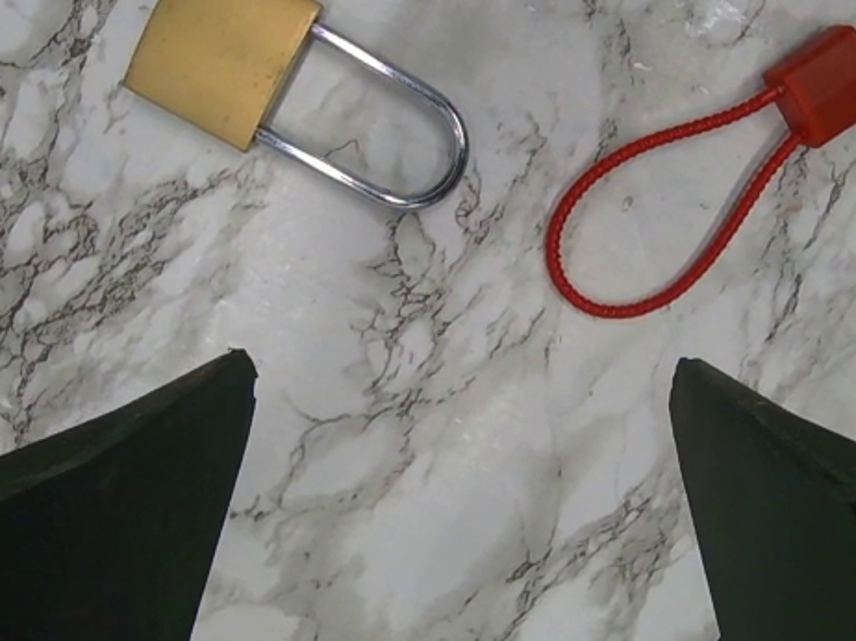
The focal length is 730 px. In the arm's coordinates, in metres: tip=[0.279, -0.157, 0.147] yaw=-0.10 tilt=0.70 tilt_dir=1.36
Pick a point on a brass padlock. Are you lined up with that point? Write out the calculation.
Brass padlock: pixel (225, 32)
Going straight down, the gripper lands at: (444, 273)
Error right in the image ≈ -0.071 m
Error up in the image ≈ 0.085 m
Image right, in the arm's axes = (cos(yaw), sin(yaw)) = (cos(-0.10), sin(-0.10)) = (0.995, -0.100)
Image up, in the arm's axes = (-sin(yaw), cos(yaw)) = (0.100, 0.995)
Move = error right × image right + error up × image up = -0.071 × (0.995, -0.100) + 0.085 × (0.100, 0.995) = (-0.062, 0.092) m
New position = tip + move = (0.279, -0.157) + (-0.062, 0.092) = (0.217, -0.065) m
Length of the move = √((-0.062)² + 0.092²) = 0.111 m
Lined up (within 0.02 m)? 0.111 ≥ 0.02, so no
